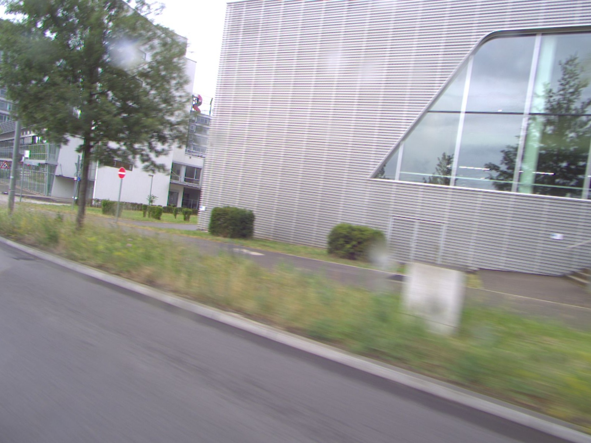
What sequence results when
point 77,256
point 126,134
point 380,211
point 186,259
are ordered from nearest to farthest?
1. point 186,259
2. point 77,256
3. point 126,134
4. point 380,211

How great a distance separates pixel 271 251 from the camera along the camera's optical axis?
1389 centimetres

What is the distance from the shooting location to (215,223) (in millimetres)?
17301

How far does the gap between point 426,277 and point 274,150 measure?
15596 mm

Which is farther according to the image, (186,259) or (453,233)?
(453,233)

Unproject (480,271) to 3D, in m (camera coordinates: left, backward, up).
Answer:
(-7.46, -14.22, -1.92)

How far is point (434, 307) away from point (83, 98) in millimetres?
9846

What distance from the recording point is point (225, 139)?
2153 cm

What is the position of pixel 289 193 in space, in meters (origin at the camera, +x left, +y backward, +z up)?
(0.28, -19.47, 1.39)

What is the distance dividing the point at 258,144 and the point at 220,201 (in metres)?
3.91

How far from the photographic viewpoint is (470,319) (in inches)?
233

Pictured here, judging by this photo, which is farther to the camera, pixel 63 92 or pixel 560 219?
pixel 560 219

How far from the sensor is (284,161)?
19.7 metres

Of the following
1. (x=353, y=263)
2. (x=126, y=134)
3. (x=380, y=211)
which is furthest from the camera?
(x=380, y=211)

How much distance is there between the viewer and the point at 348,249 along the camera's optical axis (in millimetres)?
13588

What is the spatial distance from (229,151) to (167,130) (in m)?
10.0

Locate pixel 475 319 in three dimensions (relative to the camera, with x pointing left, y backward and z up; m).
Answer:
(-2.99, -5.85, -1.56)

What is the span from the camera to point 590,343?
4.48 m

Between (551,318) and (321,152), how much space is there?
13900mm

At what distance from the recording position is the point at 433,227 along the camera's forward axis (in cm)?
1611

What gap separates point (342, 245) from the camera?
45.2ft

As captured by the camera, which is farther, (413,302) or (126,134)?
(126,134)

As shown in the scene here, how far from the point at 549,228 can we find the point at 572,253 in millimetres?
1205
